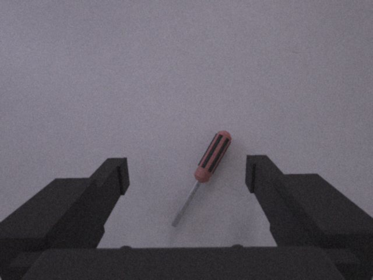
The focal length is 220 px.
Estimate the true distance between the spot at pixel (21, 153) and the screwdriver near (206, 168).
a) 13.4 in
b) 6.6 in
b)
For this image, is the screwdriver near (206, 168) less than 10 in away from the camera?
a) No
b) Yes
b)
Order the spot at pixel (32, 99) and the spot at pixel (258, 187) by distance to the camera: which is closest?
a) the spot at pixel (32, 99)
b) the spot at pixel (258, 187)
b)
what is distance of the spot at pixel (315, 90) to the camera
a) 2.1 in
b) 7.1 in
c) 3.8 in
b)
